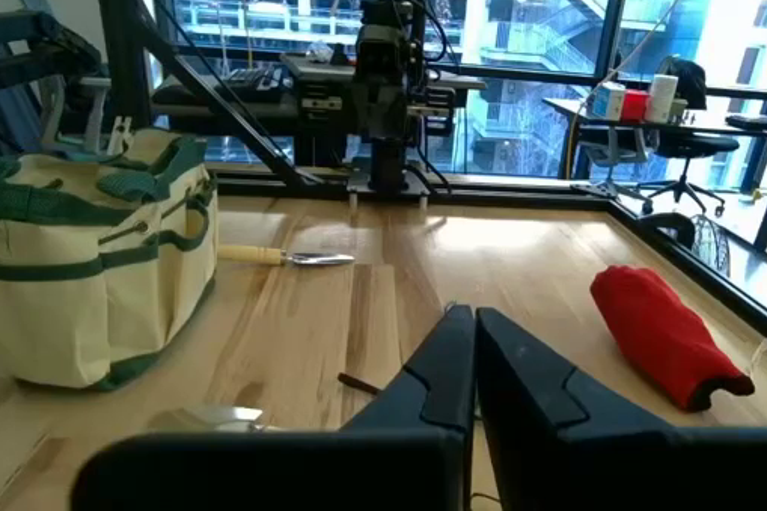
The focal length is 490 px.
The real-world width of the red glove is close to 62 millimeters.
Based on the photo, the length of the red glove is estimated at 130 millimeters.
